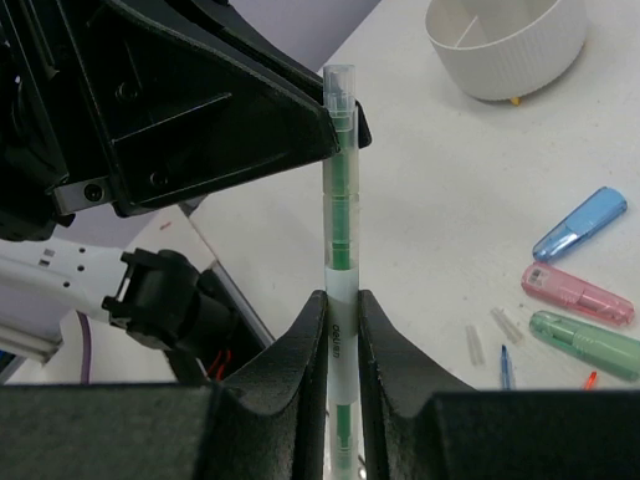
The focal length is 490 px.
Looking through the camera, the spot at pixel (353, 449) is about 15.3 centimetres away.
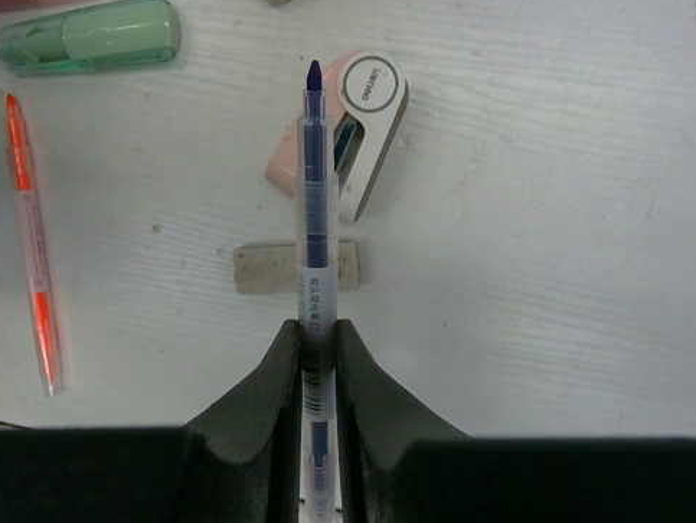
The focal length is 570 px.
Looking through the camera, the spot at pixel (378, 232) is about 24.6 centimetres away.
